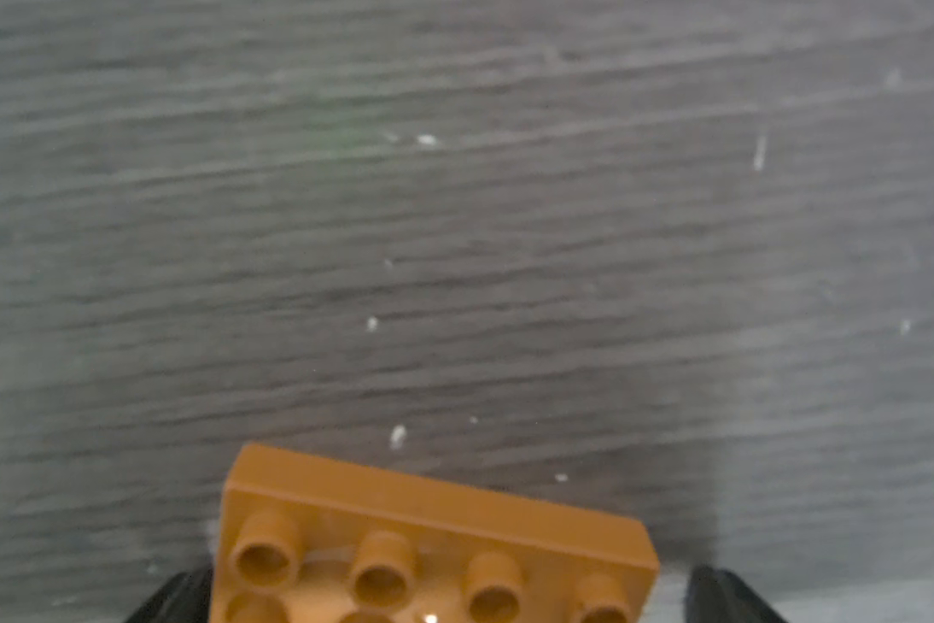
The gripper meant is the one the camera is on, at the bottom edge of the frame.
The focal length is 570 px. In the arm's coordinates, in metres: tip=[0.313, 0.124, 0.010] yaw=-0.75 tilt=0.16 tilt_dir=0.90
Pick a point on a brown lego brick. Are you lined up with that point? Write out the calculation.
Brown lego brick: pixel (463, 596)
Going straight down, the gripper lands at: (476, 597)
Error right in the image ~ -0.002 m
Error up in the image ~ 0.013 m
Image right, in the arm's axes = (cos(yaw), sin(yaw)) = (cos(-0.75), sin(-0.75)) = (0.732, -0.682)
Image up, in the arm's axes = (-sin(yaw), cos(yaw)) = (0.682, 0.732)
Move = error right * image right + error up * image up = -0.002 * (0.732, -0.682) + 0.013 * (0.682, 0.732) = (0.007, 0.011) m
Goal = tip + move = (0.313, 0.124) + (0.007, 0.011) = (0.320, 0.135) m
Distance to move = sqrt(0.007**2 + 0.011**2) = 0.013 m
Lined up (within 0.02 m)? 0.013 < 0.02, so yes
